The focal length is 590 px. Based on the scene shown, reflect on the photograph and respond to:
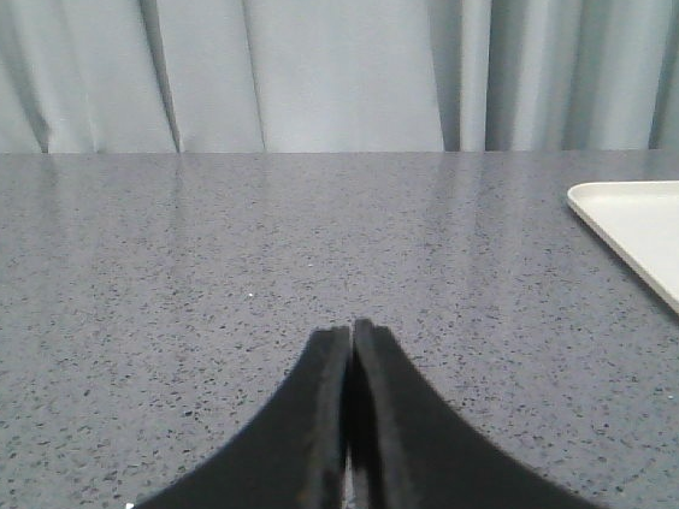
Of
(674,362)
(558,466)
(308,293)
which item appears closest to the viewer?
(558,466)

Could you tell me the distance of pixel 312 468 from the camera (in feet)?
0.228

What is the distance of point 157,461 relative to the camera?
8.39 inches

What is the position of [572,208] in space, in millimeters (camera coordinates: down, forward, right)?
(-34, 442, 175)

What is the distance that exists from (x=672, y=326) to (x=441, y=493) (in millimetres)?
269

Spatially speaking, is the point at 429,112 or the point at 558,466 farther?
the point at 429,112

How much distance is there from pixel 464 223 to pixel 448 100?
9.09 inches

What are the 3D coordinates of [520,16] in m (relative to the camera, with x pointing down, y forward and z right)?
(-0.235, 0.573, 0.179)

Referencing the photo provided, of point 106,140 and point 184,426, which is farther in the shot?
point 106,140

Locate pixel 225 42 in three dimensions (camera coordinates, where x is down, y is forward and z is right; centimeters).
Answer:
(-20.1, 55.7, -10.8)

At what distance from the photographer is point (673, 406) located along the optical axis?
233 mm

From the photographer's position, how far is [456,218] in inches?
16.82

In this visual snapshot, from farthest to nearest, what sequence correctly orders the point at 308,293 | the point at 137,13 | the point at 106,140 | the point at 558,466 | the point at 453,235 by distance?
the point at 106,140
the point at 137,13
the point at 453,235
the point at 308,293
the point at 558,466

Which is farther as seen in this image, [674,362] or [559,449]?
[674,362]

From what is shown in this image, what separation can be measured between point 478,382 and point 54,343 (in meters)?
0.196

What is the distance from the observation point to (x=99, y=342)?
28.5cm

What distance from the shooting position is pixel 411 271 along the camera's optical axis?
0.348 metres

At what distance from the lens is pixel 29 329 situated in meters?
0.297

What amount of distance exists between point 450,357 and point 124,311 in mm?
168

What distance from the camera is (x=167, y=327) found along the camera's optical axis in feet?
0.968

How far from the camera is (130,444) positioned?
0.221 metres

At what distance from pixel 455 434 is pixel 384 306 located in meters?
0.232

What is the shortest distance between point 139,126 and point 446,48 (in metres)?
0.317
